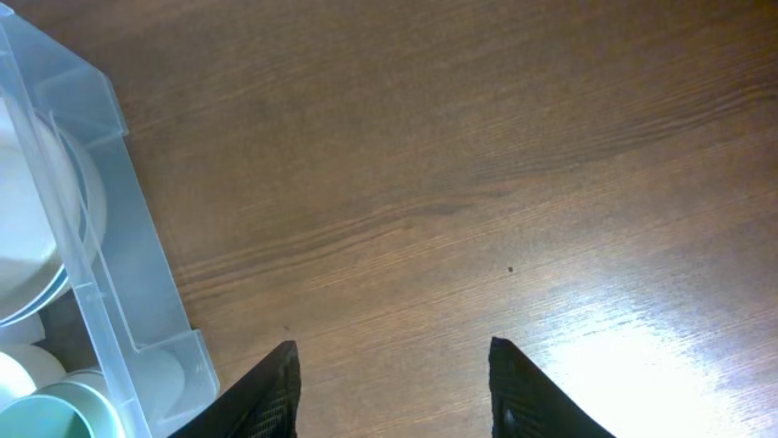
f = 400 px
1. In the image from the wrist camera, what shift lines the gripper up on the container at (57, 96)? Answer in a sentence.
To center the container at (57, 96) on the tool axis, the gripper moves 11.2in left and 1.0in up.
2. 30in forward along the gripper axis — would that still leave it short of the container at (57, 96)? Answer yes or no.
No.
